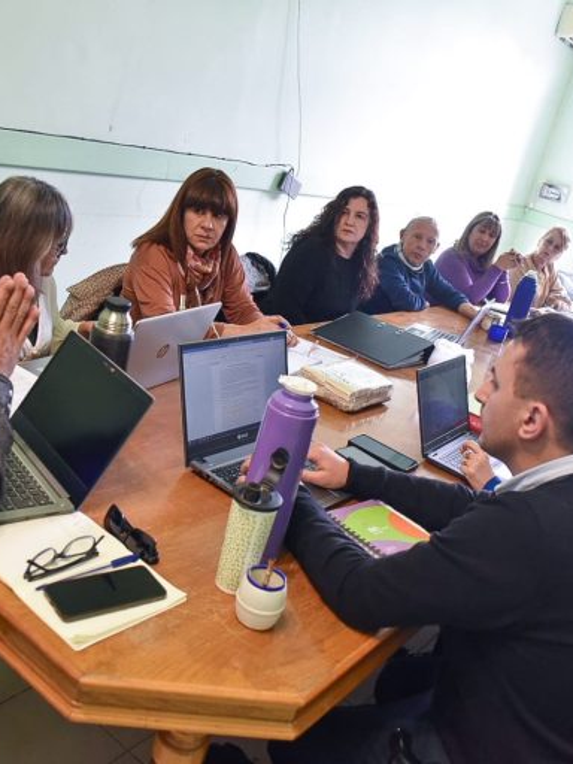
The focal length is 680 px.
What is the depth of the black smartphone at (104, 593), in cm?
102.8
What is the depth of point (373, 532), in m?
1.386
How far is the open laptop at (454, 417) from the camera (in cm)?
191.8
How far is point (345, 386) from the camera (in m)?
2.051
